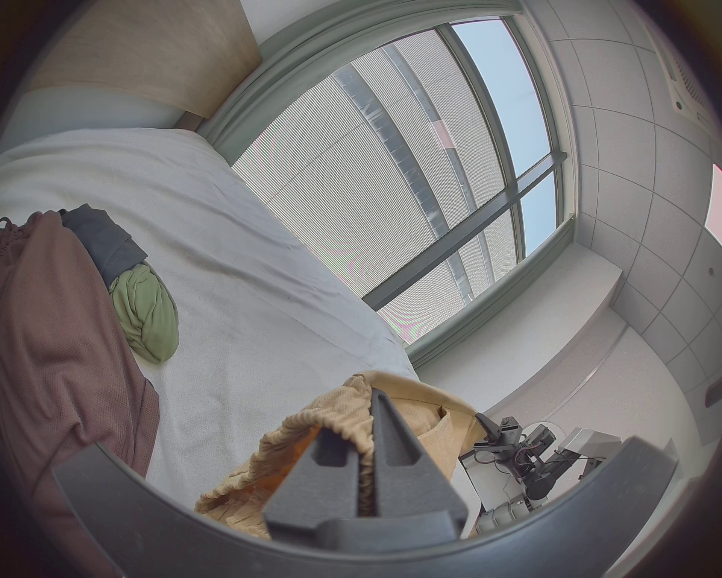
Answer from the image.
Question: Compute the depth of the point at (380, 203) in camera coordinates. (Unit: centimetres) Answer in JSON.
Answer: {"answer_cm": 121.8}

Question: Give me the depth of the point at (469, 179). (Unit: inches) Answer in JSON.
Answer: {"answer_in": 49.8}

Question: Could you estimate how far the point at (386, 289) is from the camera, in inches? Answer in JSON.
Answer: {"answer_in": 61.2}

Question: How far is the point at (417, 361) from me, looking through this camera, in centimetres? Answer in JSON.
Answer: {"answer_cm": 193.3}

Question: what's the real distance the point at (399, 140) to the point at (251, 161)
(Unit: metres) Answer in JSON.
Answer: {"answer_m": 0.884}

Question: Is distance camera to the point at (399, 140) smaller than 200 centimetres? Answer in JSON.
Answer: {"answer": true}

